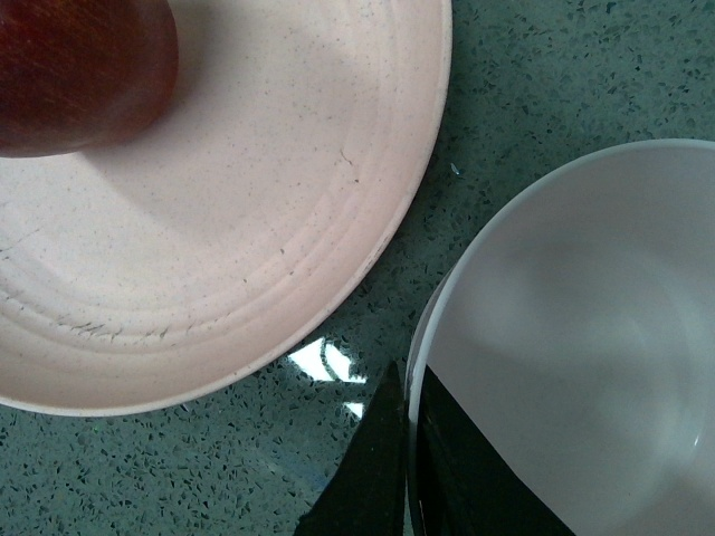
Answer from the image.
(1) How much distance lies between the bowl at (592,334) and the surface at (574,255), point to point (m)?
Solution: It comes to 0.027 meters.
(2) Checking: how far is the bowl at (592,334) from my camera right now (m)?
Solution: Depth: 0.144 meters.
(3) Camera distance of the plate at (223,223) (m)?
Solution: Close to 0.160 meters.
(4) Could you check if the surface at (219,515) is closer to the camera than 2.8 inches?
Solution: No
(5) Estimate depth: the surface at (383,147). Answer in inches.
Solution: The camera is 5.7 inches from the surface at (383,147).
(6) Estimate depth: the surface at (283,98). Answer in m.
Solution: Roughly 0.160 meters from the viewpoint.
